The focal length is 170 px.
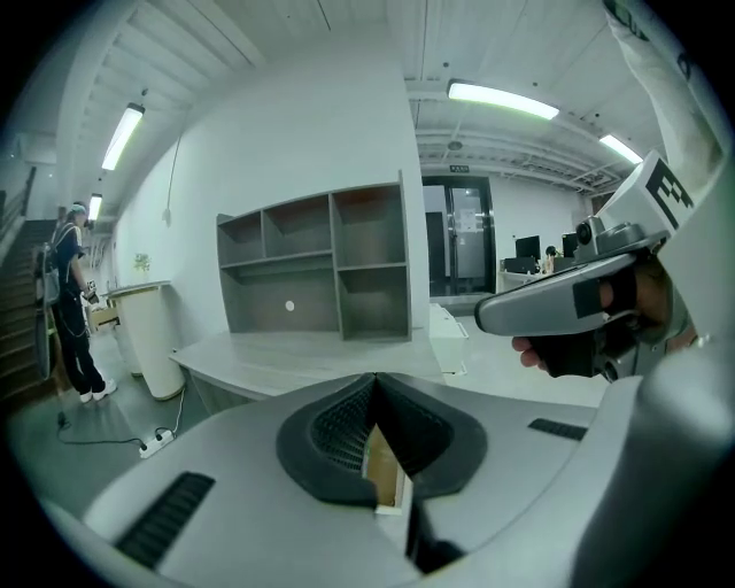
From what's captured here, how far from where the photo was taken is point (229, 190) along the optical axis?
712mm

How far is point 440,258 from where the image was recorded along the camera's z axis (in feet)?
11.150

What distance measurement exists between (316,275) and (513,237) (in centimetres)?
424.5

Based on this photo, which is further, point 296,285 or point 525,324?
point 296,285

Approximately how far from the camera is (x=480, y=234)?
3214mm

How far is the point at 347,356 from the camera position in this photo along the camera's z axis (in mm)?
512

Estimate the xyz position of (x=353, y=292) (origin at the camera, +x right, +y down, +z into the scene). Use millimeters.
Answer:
(-71, -4, 711)

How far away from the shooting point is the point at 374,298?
2.307 ft

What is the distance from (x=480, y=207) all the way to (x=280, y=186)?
12.767ft

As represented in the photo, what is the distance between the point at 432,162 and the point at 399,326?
10.588 ft

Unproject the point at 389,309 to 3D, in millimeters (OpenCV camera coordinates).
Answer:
(80, 66, 701)

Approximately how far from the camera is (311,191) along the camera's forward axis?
2.173 ft

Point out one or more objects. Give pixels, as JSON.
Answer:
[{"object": "person", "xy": [75, 311]}]

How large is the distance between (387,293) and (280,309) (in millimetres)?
507

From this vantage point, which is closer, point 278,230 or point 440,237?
point 278,230

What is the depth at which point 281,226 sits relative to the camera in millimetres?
694

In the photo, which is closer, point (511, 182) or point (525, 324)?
point (525, 324)

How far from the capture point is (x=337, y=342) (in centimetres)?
61.5
